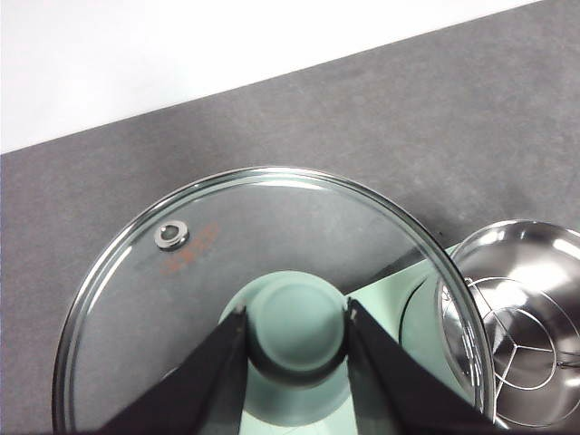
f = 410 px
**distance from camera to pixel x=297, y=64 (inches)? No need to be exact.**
22 inches

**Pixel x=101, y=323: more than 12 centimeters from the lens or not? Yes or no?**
Yes

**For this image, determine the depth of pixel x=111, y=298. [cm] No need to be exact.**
16 centimeters

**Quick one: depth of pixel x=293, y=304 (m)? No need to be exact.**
0.11 meters

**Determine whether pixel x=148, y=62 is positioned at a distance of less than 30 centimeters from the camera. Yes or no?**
No

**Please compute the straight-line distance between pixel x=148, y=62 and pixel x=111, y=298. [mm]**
355 millimeters

